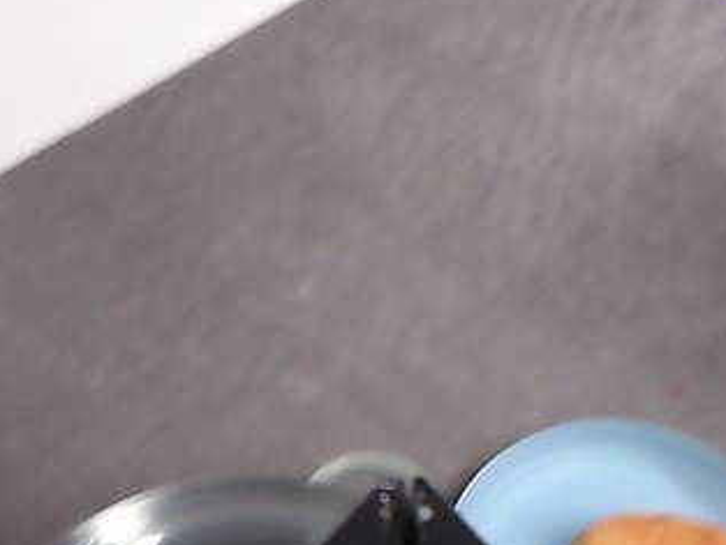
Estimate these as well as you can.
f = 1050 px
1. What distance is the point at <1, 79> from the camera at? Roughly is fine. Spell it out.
eighty-four centimetres
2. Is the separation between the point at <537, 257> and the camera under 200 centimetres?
yes
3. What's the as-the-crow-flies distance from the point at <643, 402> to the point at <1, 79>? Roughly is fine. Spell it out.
fifty-five centimetres
